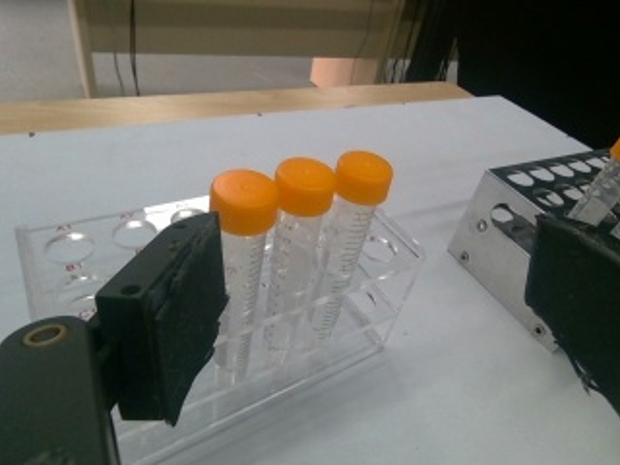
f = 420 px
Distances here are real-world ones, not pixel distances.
the spot at (72, 132) to the spot at (398, 334) dist = 0.308 m
the spot at (429, 336) distance to camera = 0.252 m
the spot at (281, 374) depth estimate = 0.217 m
dist the spot at (599, 70) to the spot at (562, 92) = 0.112 m
the spot at (72, 132) z distance from camera = 0.359 m
the spot at (398, 334)/the spot at (599, 70) farther from lens = the spot at (599, 70)
